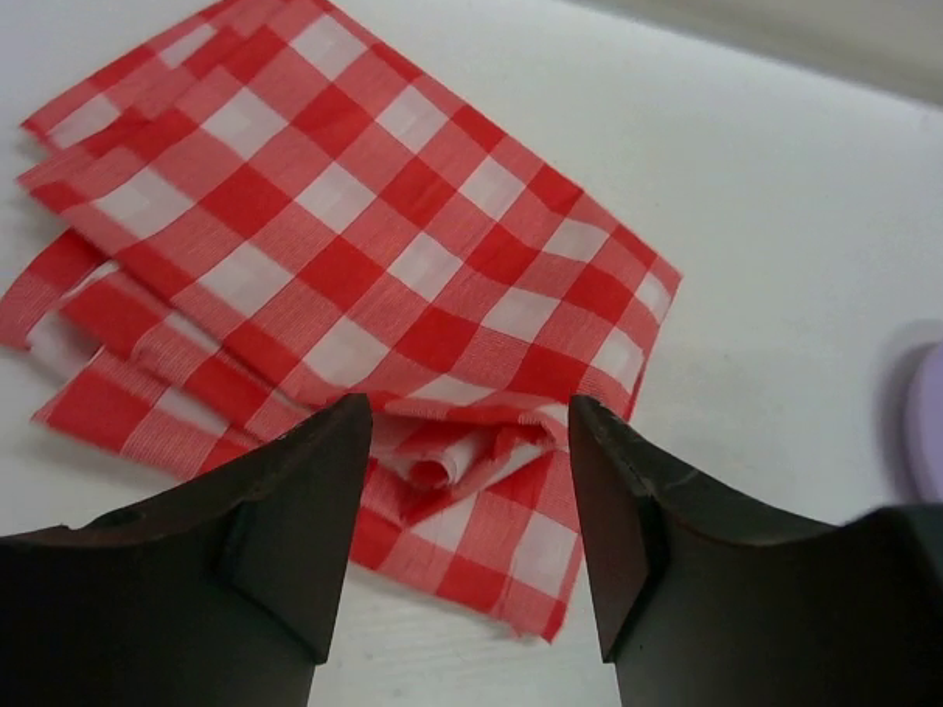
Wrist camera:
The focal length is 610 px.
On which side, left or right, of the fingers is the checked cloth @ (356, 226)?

Left

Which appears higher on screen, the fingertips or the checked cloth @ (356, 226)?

The checked cloth @ (356, 226)

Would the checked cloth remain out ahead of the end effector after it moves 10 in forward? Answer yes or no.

No

